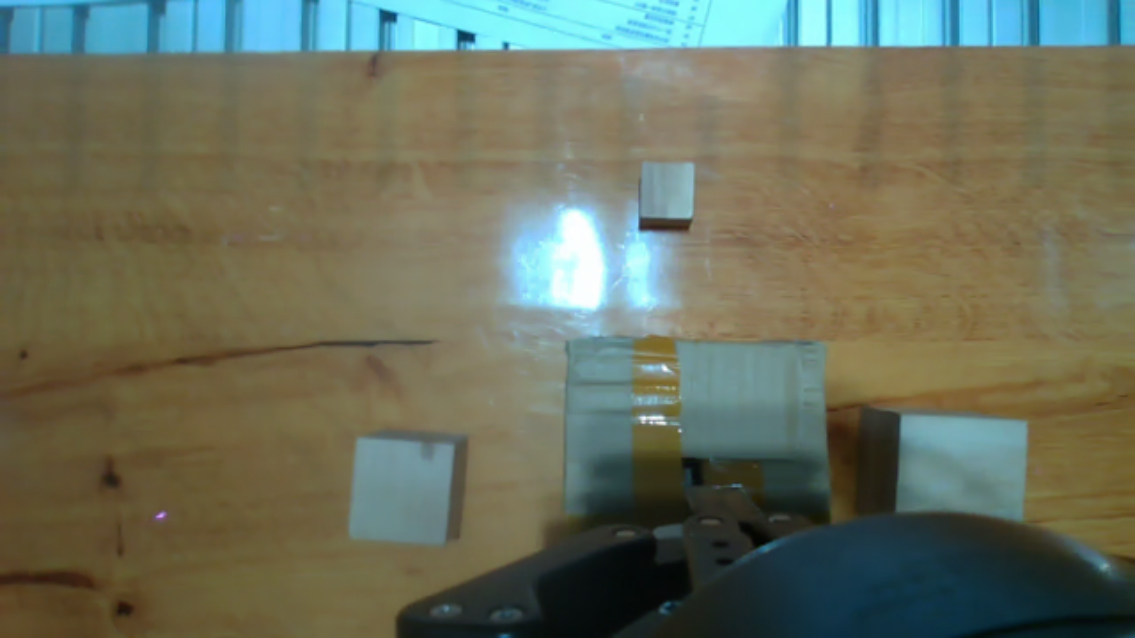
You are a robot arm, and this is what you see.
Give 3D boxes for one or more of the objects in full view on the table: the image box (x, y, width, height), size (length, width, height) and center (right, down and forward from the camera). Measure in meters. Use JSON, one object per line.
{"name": "wooden cube", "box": [640, 161, 55, 68], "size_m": [0.031, 0.029, 0.030], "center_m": [0.053, -0.065, 0.438]}

